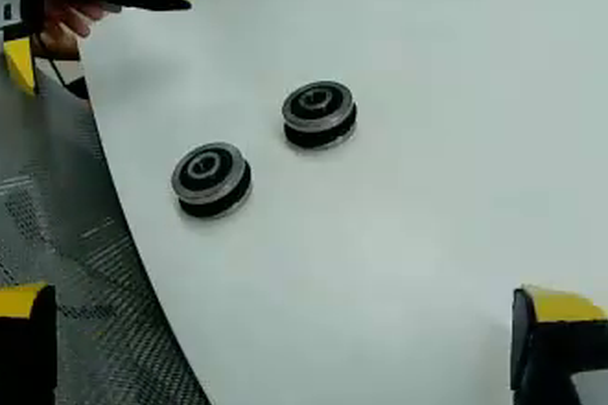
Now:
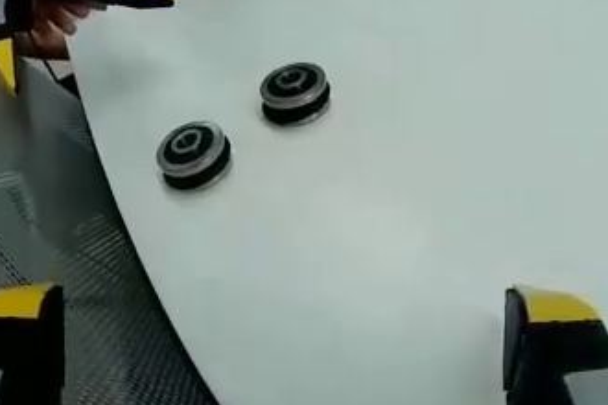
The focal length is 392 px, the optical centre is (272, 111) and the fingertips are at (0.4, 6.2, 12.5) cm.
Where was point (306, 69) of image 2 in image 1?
[332, 88]
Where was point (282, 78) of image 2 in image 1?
[306, 98]
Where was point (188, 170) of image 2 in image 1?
[206, 197]
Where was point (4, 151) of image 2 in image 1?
[17, 151]
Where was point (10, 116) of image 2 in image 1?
[26, 115]
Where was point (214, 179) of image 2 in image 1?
[233, 207]
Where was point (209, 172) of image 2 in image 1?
[227, 199]
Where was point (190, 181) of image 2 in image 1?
[208, 208]
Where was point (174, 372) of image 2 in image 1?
[180, 392]
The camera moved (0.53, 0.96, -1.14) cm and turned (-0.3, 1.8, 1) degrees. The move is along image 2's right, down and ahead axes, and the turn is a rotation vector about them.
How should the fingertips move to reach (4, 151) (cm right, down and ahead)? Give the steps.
Match in image 1: (17, 151)
Lens distortion: too large to triangulate
Estimated depth ≈ 21.2 cm
Right of the camera ≈ -17.6 cm
Down from the camera ≈ 2.7 cm
From the fingertips = (right, down, depth) − fingertips = (-17.6, 2.7, 21.2) − (0.4, 6.2, 12.5) = (-18.0, -3.5, 8.7) cm
Between the fingers? no
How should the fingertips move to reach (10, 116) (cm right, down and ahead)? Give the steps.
Match in image 1: (26, 115)
Lens distortion: too large to triangulate
Estimated depth ≈ 24.5 cm
Right of the camera ≈ -19.6 cm
Down from the camera ≈ 0.4 cm
From the fingertips = (right, down, depth) − fingertips = (-19.6, 0.4, 24.5) − (0.4, 6.2, 12.5) = (-20.0, -5.8, 12.0) cm
Between the fingers? no
